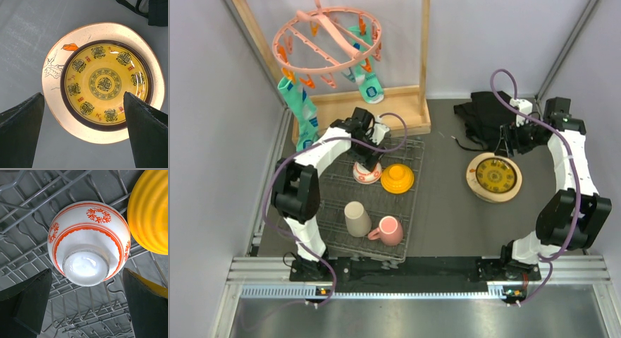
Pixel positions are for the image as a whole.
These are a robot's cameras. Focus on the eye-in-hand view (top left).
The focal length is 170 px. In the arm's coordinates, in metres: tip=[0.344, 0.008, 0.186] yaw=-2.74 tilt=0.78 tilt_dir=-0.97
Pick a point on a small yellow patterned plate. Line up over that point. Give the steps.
Small yellow patterned plate: at (105, 84)
Going straight down, the gripper lands at: (101, 75)
Error right in the picture ≈ 0.005 m
Error up in the picture ≈ -0.014 m
Picture right, in the arm's axes = (cos(yaw), sin(yaw)) = (cos(-2.74), sin(-2.74)) = (-0.920, -0.391)
Picture up, in the arm's axes = (-sin(yaw), cos(yaw)) = (0.391, -0.920)
Move = error right × picture right + error up × picture up = 0.005 × (-0.920, -0.391) + (-0.014) × (0.391, -0.920) = (-0.010, 0.011) m
New position = tip + move = (0.344, 0.008) + (-0.010, 0.011) = (0.334, 0.019) m
Distance to move = √((-0.010)² + 0.011²) = 0.015 m
Lined up to begin with (within 0.02 m)? 0.015 < 0.02, so yes
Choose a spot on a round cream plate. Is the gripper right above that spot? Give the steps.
Round cream plate: at (57, 76)
Going straight down, the gripper lands at: (101, 75)
Error right in the picture ≈ -0.080 m
Error up in the picture ≈ -0.003 m
Picture right, in the arm's axes = (cos(yaw), sin(yaw)) = (cos(-2.74), sin(-2.74)) = (-0.920, -0.391)
Picture up, in the arm's axes = (-sin(yaw), cos(yaw)) = (0.391, -0.920)
Move = error right × picture right + error up × picture up = -0.080 × (-0.920, -0.391) + (-0.003) × (0.391, -0.920) = (0.072, 0.034) m
New position = tip + move = (0.344, 0.008) + (0.072, 0.034) = (0.416, 0.042) m
Distance to move = √(0.072² + 0.034²) = 0.080 m
Lined up (within 0.02 m)? 0.080 ≥ 0.02, so no
